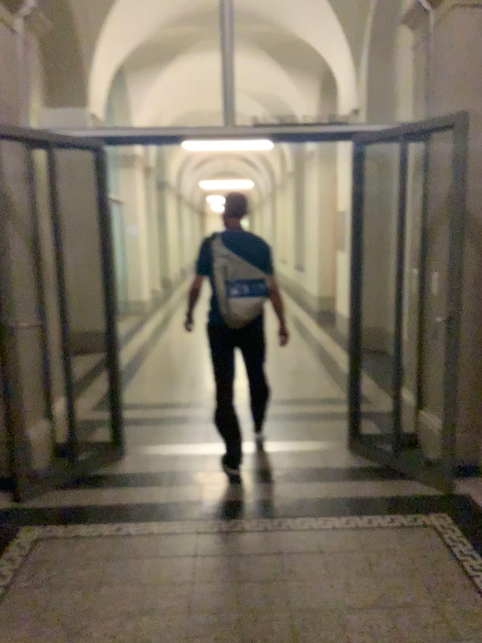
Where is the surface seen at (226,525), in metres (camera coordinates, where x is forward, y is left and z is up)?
(2.84, 0.07, -1.10)

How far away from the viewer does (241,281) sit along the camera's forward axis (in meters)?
3.44

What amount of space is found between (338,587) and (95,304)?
2793mm

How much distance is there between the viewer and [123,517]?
2.95 meters

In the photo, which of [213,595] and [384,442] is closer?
[213,595]

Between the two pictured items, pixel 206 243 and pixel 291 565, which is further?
pixel 206 243

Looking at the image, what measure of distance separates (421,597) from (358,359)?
177 cm

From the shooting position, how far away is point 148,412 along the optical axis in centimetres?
459

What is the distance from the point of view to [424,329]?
11.9 feet

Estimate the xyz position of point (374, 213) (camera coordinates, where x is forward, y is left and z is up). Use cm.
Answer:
(363, -89, 67)

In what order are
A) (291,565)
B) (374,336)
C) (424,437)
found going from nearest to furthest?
(291,565), (424,437), (374,336)

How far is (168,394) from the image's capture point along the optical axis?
16.4 ft

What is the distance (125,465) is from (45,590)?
4.13ft

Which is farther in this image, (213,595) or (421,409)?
(421,409)

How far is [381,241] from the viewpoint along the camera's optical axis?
3695 mm

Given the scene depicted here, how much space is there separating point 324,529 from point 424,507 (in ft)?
2.02

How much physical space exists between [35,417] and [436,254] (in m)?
2.74

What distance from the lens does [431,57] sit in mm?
3574

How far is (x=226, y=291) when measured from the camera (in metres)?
3.44

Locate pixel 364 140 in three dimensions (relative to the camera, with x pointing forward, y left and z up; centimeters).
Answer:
(346, -79, 110)

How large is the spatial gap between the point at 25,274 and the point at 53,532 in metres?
1.44

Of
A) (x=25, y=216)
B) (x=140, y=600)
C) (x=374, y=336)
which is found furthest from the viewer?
(x=374, y=336)

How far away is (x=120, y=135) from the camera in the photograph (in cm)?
361
